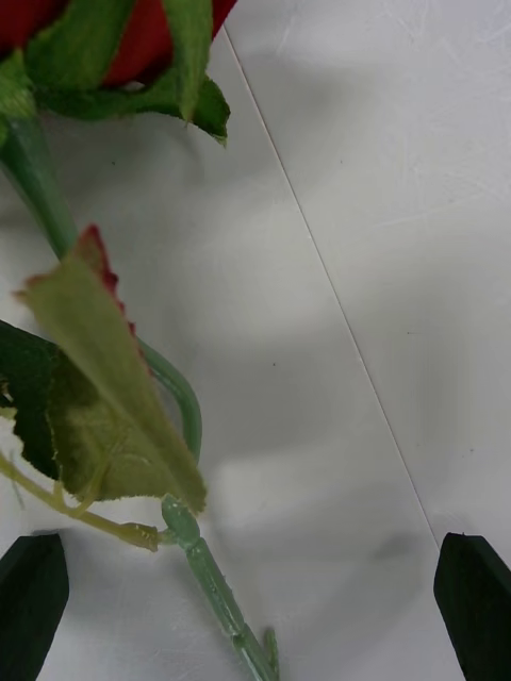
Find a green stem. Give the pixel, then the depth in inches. 212,584, 4 inches
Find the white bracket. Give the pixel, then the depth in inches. I don't see any white bracket in this image.
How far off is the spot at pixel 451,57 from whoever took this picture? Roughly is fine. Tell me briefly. That's 3 inches.
